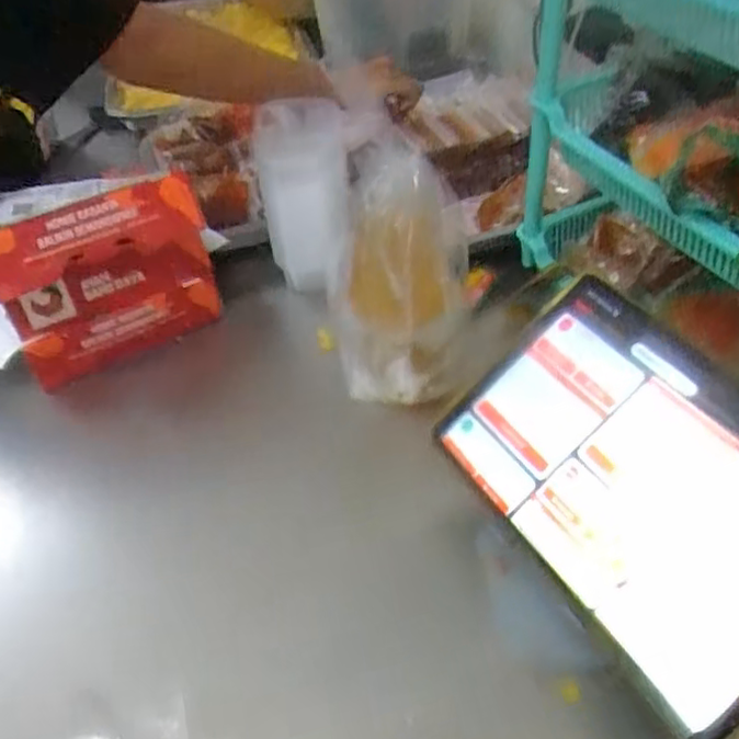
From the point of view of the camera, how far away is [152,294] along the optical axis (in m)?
0.677

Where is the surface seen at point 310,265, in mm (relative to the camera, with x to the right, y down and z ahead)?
(-59, -104, 738)

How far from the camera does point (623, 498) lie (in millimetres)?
460

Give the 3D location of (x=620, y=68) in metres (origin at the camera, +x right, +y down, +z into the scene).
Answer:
(0.220, -0.265, 0.645)

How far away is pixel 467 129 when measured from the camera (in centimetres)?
93.4

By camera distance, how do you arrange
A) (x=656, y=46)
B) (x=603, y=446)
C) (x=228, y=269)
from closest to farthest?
(x=603, y=446) → (x=656, y=46) → (x=228, y=269)

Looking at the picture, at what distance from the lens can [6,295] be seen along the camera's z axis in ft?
1.994

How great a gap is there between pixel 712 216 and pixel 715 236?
0.013 m

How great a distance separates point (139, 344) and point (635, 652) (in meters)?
0.496

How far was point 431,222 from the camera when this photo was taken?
504 millimetres

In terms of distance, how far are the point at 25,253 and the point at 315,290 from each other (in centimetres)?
27.7

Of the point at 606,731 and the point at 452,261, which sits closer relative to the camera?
the point at 606,731

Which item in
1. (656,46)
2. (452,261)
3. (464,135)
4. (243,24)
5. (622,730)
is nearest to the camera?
(622,730)

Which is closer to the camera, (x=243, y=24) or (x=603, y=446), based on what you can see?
(x=603, y=446)

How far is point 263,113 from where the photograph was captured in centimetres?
87.2

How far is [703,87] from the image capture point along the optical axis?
23.30 inches

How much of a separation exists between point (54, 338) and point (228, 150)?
0.357 metres

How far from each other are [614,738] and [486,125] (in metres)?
0.742

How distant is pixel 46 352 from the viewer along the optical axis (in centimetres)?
65.6

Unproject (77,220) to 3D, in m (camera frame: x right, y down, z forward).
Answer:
(-0.239, -0.122, 0.601)

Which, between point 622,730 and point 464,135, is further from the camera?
point 464,135

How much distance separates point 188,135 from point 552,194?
439 mm

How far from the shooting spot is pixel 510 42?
0.993 metres
